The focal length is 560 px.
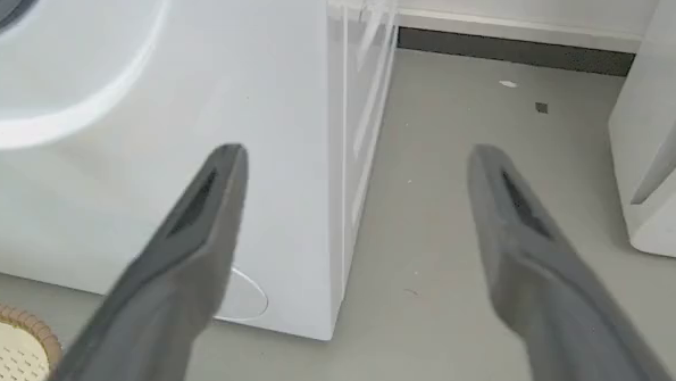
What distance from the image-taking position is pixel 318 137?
33.2 cm

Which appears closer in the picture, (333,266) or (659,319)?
(333,266)

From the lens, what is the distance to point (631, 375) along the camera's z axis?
6.9cm

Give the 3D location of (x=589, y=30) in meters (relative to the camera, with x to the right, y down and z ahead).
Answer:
(0.369, -0.235, 0.793)

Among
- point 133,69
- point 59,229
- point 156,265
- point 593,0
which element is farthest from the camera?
point 593,0

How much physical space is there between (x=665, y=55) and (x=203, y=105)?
484mm

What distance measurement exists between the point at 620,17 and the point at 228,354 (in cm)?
67.6

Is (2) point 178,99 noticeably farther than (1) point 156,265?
Yes

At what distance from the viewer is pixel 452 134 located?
0.771 metres

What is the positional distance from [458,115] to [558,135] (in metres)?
0.139

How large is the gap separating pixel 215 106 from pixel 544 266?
274mm

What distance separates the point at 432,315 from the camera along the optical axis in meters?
0.592

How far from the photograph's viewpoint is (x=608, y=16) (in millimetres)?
767

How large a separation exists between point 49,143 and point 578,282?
1.289ft

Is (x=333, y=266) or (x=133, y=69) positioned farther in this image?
(x=333, y=266)

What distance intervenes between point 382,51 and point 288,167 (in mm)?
292

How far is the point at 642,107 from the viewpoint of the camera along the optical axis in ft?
2.003

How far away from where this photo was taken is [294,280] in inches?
18.36

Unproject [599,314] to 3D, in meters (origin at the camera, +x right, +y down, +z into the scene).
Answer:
(0.035, 0.016, 0.076)

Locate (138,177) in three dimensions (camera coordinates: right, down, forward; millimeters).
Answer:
(-142, -10, 401)

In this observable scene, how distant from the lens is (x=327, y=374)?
55.3 centimetres

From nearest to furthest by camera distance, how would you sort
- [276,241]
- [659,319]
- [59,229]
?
[276,241]
[59,229]
[659,319]

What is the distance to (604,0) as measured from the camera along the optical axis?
0.750 m
